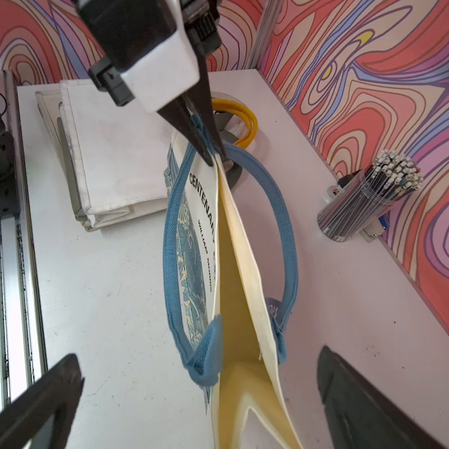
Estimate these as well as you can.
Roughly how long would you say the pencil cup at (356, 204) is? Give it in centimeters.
13.7 centimeters.

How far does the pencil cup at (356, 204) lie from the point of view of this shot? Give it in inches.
19.1 inches.

